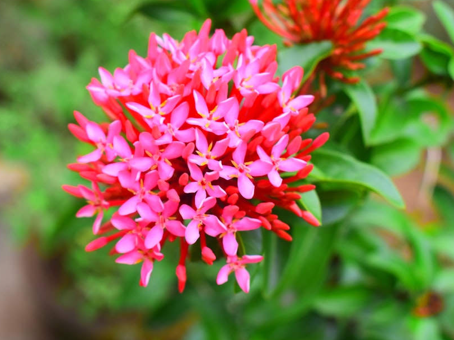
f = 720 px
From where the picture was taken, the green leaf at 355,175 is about twenty-seven centimetres away.
